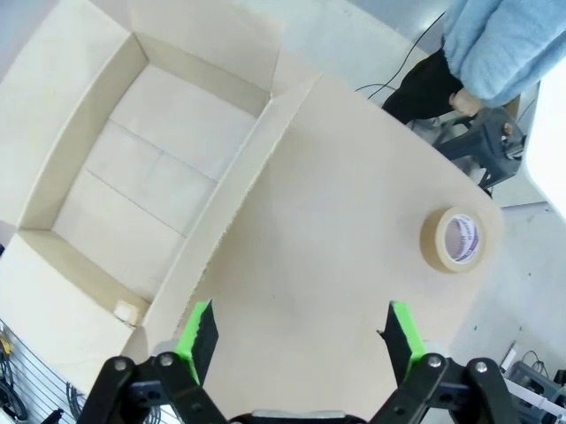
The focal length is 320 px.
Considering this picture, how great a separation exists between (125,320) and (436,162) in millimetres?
556

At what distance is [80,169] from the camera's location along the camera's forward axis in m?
0.46

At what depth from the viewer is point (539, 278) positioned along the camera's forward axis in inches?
60.16

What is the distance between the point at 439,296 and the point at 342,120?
1.156ft

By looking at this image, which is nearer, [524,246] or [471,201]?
[471,201]

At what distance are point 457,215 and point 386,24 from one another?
1.53 m

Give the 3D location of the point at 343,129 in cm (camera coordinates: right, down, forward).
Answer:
(10.0, -15.2, 50.5)

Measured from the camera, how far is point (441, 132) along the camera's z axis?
54.22 inches

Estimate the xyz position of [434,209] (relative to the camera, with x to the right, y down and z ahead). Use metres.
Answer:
(0.266, -0.020, 0.514)

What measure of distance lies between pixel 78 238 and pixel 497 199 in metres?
1.86

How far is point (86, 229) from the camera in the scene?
459mm

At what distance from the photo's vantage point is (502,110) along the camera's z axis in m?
1.08

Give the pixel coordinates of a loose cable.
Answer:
(396, 73)

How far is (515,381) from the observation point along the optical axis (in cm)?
140.7

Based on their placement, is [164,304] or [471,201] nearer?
[164,304]

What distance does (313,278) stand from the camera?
19.30 inches

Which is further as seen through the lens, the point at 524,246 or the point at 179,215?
the point at 524,246

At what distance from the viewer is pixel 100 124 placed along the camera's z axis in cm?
45.3
